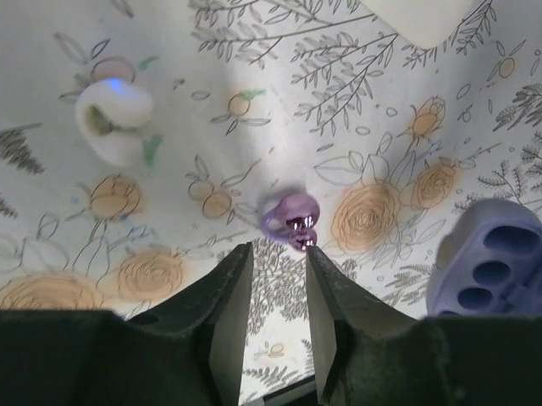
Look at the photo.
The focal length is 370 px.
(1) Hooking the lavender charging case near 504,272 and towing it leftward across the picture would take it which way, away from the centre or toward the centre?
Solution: toward the centre
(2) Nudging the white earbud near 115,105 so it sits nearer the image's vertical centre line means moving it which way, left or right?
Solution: right
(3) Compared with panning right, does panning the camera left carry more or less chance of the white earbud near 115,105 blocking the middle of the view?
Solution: more
